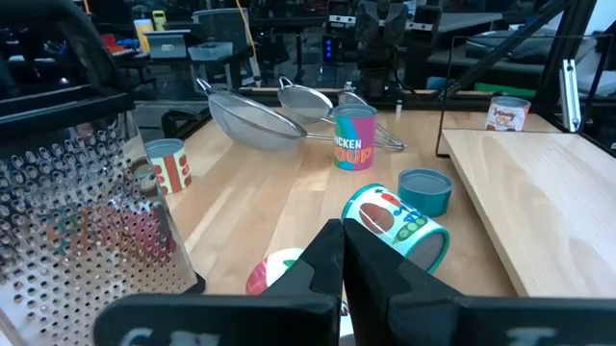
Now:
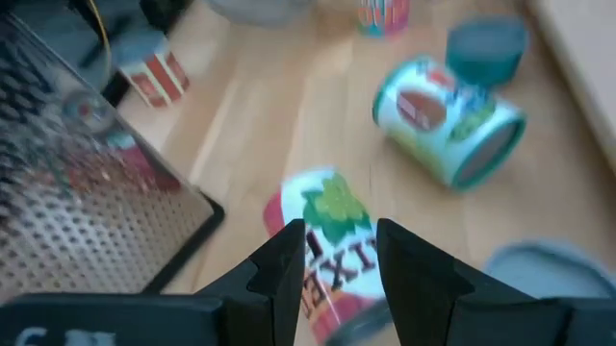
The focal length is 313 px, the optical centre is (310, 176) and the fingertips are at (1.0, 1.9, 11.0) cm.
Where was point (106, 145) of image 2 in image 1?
[136, 205]
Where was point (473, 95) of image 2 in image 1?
[412, 210]
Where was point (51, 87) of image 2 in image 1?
[123, 155]
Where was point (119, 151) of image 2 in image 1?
[143, 213]
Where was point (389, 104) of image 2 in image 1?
[354, 211]
